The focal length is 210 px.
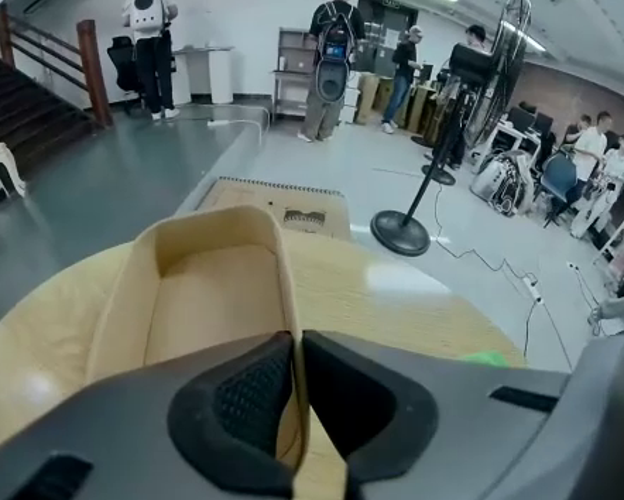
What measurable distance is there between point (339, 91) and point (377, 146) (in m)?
0.891

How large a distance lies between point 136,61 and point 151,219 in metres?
2.063

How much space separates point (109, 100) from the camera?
6.714 feet

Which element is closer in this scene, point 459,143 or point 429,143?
point 459,143

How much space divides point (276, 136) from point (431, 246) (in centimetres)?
203.0

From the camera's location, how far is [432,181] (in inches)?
80.03

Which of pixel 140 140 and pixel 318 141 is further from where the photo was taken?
pixel 318 141

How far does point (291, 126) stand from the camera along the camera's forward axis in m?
2.610

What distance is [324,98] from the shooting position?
192.4 centimetres

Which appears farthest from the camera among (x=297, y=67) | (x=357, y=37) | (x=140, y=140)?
(x=297, y=67)

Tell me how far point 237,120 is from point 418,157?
2.216 metres

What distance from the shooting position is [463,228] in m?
1.570

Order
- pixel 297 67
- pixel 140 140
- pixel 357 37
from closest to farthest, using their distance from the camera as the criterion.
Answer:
1. pixel 140 140
2. pixel 357 37
3. pixel 297 67

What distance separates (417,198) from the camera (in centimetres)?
118.6

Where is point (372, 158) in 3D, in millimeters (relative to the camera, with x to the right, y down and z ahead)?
(672, -982, 2170)

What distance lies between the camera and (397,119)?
3.324 metres

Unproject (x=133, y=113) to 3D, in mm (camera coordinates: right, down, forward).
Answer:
(-2300, -1747, 1859)

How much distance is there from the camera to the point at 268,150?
6.543 ft

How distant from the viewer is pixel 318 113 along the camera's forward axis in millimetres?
2117

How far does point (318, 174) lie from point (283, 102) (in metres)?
1.785

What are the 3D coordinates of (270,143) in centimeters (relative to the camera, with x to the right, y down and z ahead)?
(-44.6, -117.6, 212.9)

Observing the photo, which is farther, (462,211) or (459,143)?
(459,143)

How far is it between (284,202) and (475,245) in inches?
57.17
